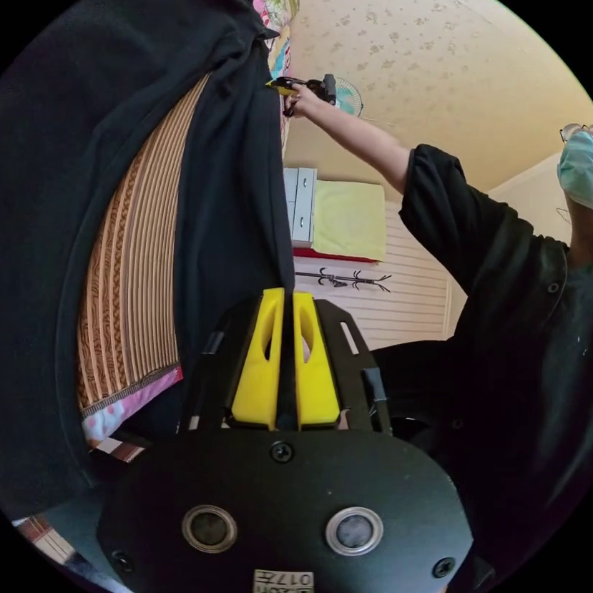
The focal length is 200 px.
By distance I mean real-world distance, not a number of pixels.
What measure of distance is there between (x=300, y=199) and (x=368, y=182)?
107.9 centimetres

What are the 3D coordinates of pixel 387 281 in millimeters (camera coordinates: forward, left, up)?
(2779, -1343, 220)

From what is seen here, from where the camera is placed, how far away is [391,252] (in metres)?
2.78

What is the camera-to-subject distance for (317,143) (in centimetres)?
183.6

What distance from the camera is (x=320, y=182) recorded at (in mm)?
2467

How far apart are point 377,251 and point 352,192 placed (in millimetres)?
878

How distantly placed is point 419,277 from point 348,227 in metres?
1.43

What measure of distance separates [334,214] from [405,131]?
4.446 feet

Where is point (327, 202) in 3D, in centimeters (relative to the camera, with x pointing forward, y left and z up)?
(248.1, -42.3, 124.7)

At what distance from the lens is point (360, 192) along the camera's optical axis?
2473 mm

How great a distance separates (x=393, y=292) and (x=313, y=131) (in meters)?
2.37

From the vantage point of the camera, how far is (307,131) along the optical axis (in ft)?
5.47

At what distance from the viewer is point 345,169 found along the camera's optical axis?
2282mm

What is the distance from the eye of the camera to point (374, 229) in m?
2.51

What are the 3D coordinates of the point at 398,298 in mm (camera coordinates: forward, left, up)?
(2801, -1547, -34)

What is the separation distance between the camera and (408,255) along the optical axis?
9.189 ft

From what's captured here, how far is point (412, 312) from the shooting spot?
9.261ft

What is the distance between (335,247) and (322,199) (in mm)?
675
